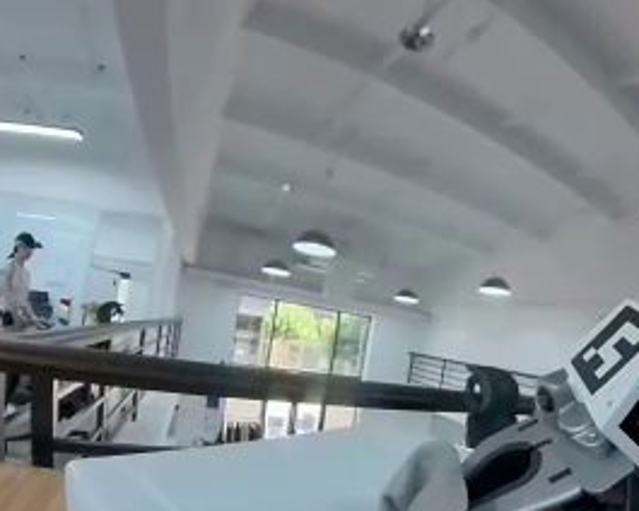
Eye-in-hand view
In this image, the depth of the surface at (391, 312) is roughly 5.67 m.
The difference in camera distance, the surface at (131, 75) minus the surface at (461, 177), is -3.09 m.
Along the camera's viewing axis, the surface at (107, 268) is 5.06 m out.
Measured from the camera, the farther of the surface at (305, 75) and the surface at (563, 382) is the surface at (305, 75).
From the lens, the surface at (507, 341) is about 5.30 m away.
